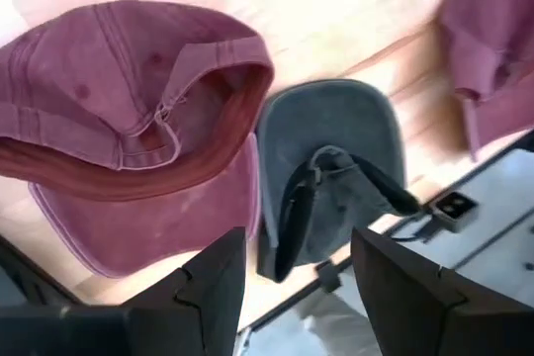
**Determine the left-right offset of the brim at pixel <121, 235> from the fingertips. (Unit: m) Leave out the unit. Positive means left.**
0.132

**How far should the hand move laterally to line up with the hat at pixel <329, 142>, in m? Leave out the unit. Use signs: + is left.**
-0.053

**What's the approach-axis offset to the hat at pixel <329, 142> from the fingertips, in m? Leave out the unit.**
0.227

**How far in the gripper's pointing direction does the brim at pixel <121, 235> lie beyond the fingertips, in m? Leave out the unit.**
0.137

